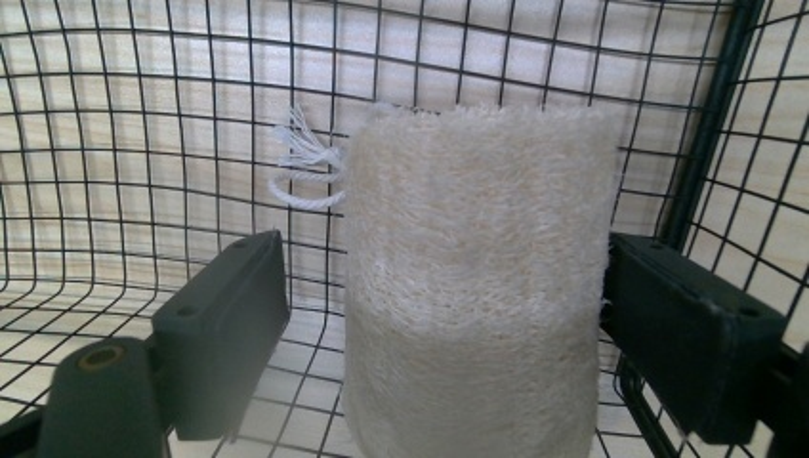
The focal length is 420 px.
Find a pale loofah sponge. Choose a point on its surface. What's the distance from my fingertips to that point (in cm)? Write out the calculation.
Where the fingertips would meet: pixel (436, 252), depth ~ 11.2 cm
Pale loofah sponge: pixel (481, 184), depth ~ 7.0 cm
Forward = object depth - fingertip depth = 7.0 - 11.2 = -4.2 cm
Right of the fingertips ~ 0.4 cm
Down from the fingertips ~ -1.4 cm
Total distance = sqrt(forward**2 + right**2 + down**2) = sqrt((-4.2)**2 + 0.4**2 + (-1.4)**2) = 4.4 cm
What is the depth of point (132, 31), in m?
0.131
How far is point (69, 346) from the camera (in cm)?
17.7
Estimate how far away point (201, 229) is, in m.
0.149
